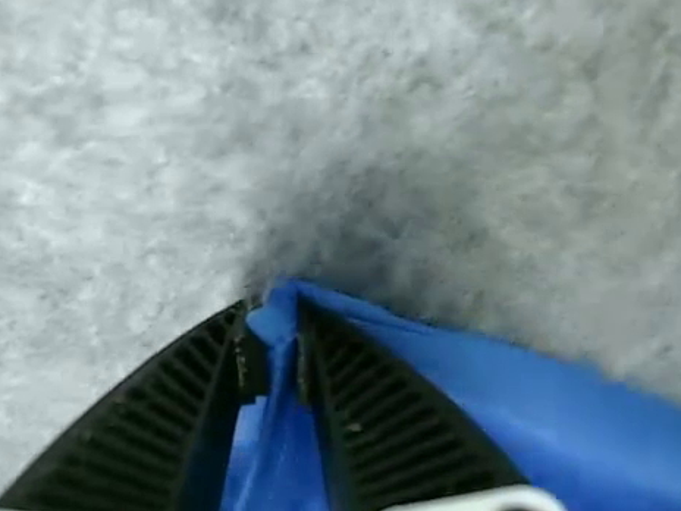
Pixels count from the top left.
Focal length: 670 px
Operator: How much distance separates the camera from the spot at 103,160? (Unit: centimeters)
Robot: About 10.0 centimeters
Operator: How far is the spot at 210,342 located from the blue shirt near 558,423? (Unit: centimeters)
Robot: About 6.4 centimeters
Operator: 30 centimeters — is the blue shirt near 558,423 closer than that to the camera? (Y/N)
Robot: Y
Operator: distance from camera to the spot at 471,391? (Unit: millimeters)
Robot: About 121 millimeters
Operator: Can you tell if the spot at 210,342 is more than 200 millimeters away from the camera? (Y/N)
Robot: N
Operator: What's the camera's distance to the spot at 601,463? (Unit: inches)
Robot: About 5.0 inches
